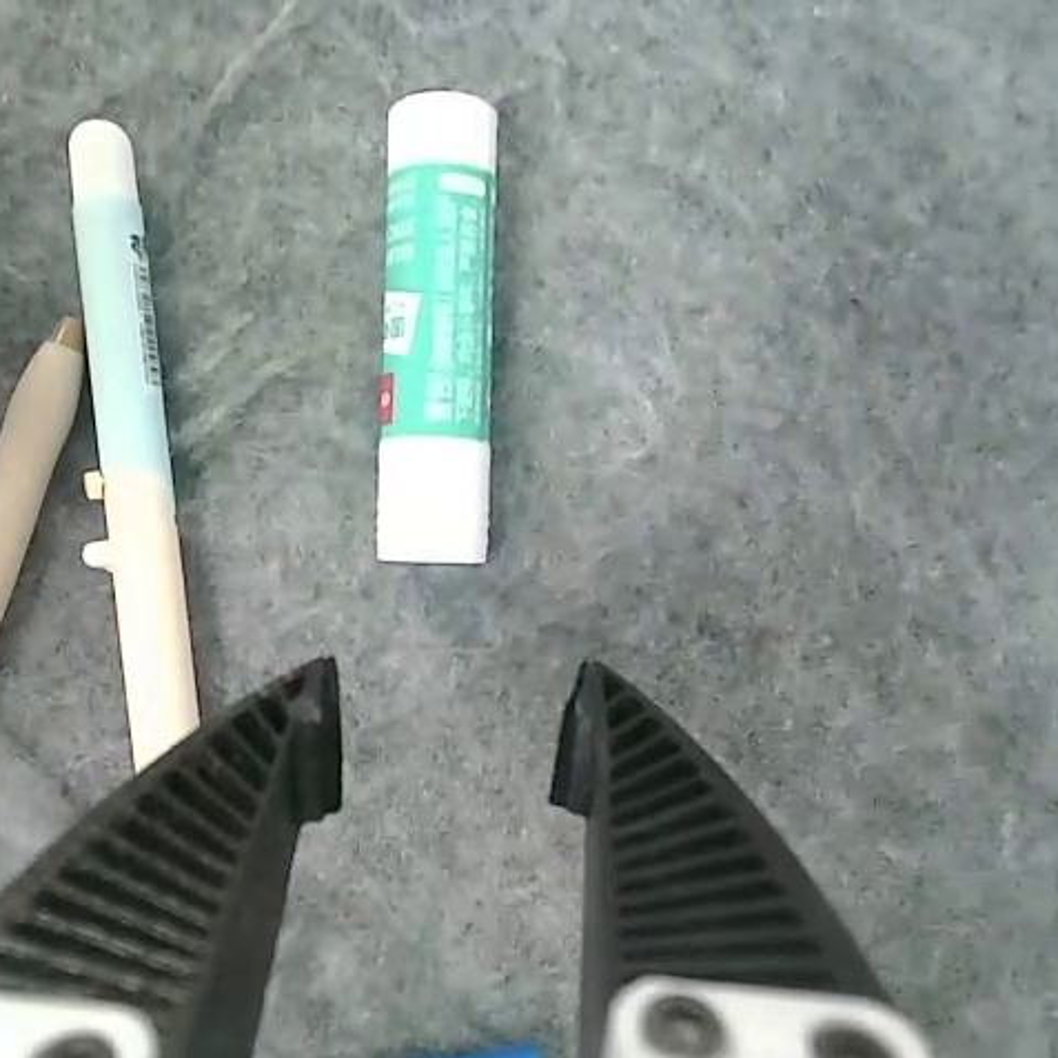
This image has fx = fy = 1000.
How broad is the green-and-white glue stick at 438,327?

That'd be about 1.9 cm.

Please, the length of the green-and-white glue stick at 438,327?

That's around 8.5 cm.

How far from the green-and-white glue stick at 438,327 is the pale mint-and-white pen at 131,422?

About 5.7 cm apart.

